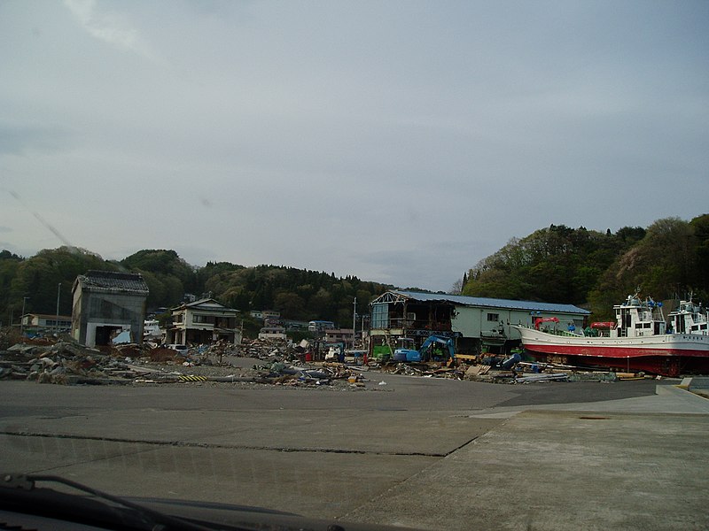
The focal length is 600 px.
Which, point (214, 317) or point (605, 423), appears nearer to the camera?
point (605, 423)

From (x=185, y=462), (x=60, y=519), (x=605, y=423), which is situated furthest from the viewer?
(x=605, y=423)

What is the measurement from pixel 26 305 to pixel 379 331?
3313 centimetres

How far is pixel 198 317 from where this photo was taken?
7531 cm

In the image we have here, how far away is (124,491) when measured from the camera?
609 centimetres

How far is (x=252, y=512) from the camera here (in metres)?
3.54

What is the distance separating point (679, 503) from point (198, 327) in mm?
73344

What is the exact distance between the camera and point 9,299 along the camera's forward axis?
41.0 metres

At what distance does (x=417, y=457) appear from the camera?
27.6ft

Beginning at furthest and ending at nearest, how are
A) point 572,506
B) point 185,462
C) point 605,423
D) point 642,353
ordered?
point 642,353
point 605,423
point 185,462
point 572,506

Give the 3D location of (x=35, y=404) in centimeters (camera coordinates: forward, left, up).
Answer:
(1414, 756, -330)

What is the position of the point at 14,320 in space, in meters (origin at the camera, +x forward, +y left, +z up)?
(54.16, 30.78, -5.02)

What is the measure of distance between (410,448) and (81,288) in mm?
42379

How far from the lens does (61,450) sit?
27.3ft

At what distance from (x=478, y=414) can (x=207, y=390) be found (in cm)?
1006

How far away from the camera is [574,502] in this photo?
571cm

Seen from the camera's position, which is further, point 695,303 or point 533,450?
point 695,303

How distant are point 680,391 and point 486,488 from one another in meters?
19.0

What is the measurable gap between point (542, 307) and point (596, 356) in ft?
63.8

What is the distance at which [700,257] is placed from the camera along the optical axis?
2435 inches

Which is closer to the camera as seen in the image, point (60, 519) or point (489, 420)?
point (60, 519)

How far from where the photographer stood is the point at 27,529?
2.78 m

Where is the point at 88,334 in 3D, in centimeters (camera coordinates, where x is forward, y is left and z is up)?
(4700, 2093, -540)
